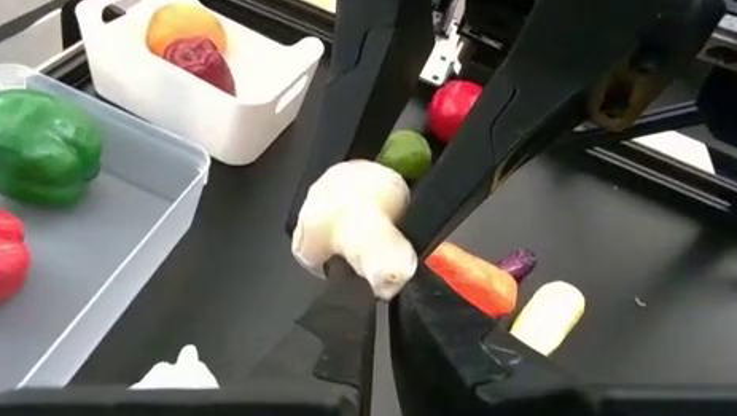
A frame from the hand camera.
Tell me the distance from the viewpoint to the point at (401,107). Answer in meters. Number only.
0.135
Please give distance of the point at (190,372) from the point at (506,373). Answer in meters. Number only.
0.269
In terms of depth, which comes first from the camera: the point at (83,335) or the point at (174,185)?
point at (83,335)
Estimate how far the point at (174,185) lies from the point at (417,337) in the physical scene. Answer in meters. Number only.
0.367
